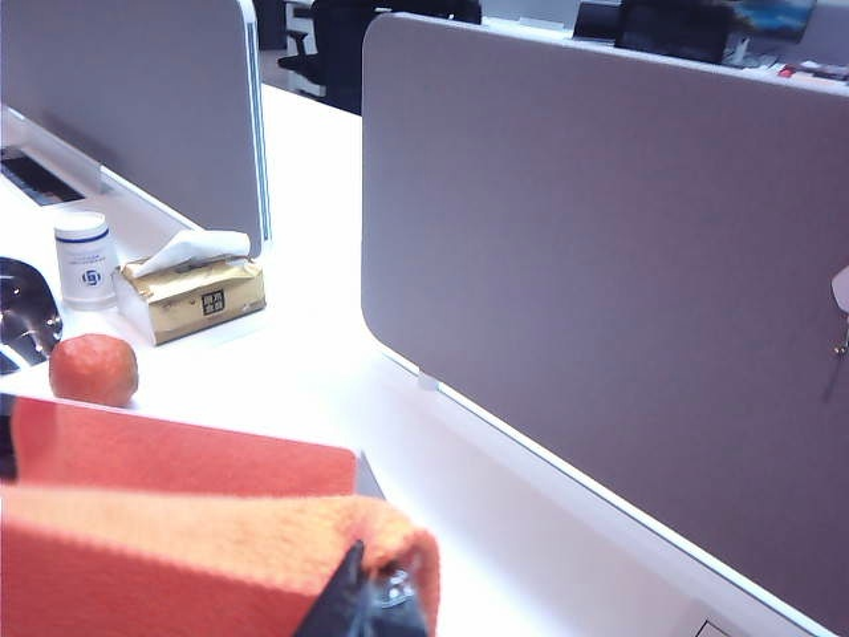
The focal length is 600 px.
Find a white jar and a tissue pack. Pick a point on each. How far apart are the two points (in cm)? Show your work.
White jar: pixel (84, 239), depth ~ 67.2 cm
Tissue pack: pixel (175, 301), depth ~ 64.4 cm
Difference across the image ~ 13.3 cm
Depth difference = 67.2 - 64.4 = 2.8 cm
Distance = sqrt(difference across the image**2 + depth difference**2) = sqrt(13.3**2 + 2.8**2) = 13.6 cm
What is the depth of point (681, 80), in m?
0.346
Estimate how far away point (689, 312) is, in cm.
39.0
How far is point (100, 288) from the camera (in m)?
0.699
